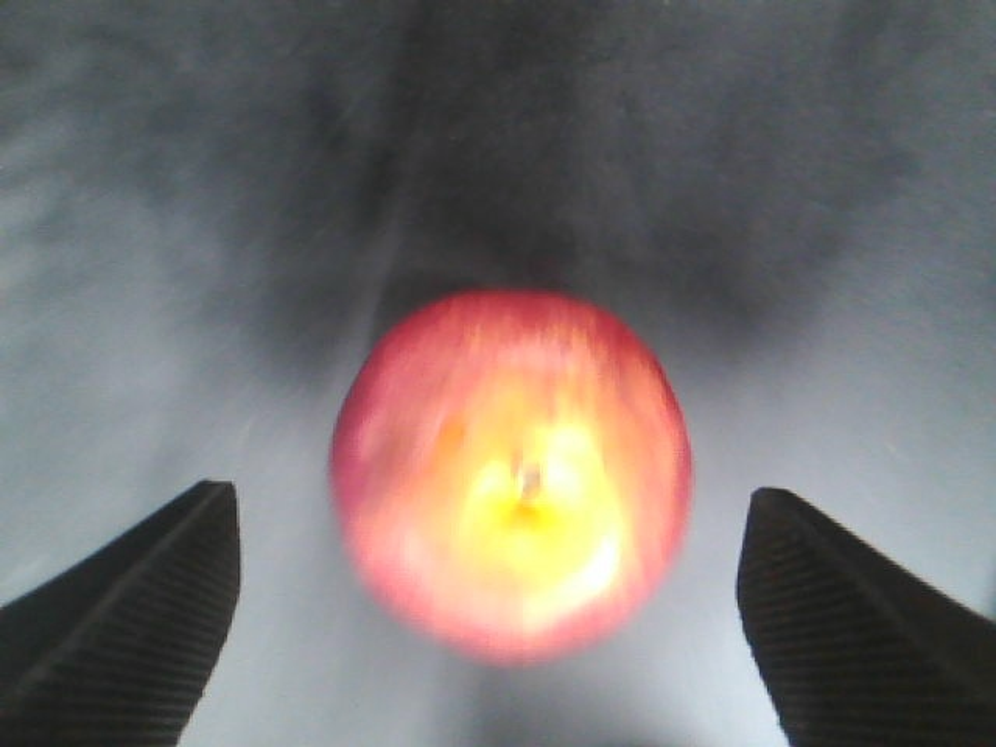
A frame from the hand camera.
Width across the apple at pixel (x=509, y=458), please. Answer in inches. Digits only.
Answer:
3.1
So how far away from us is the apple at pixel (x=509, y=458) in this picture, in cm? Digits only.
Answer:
15.1
